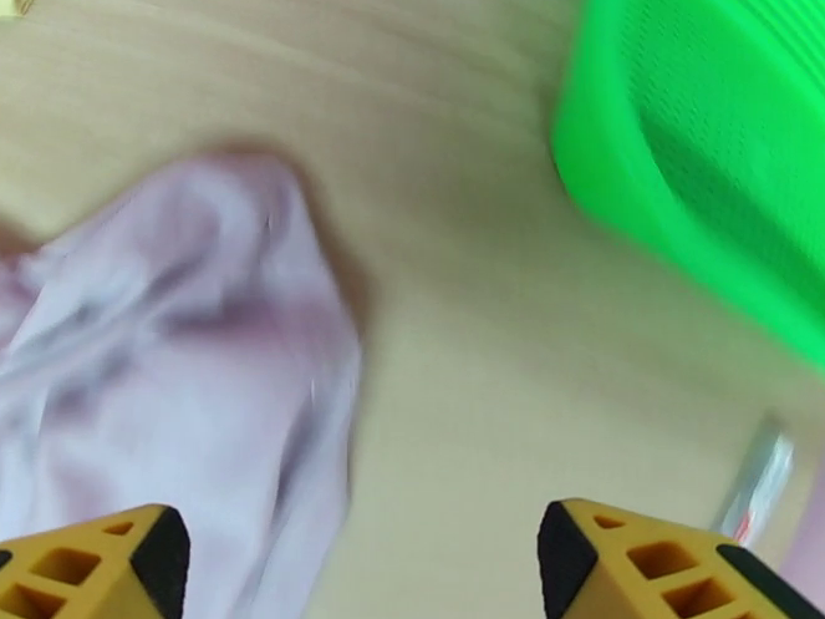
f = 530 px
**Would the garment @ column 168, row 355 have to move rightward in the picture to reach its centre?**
yes

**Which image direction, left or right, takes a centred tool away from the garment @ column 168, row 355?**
right

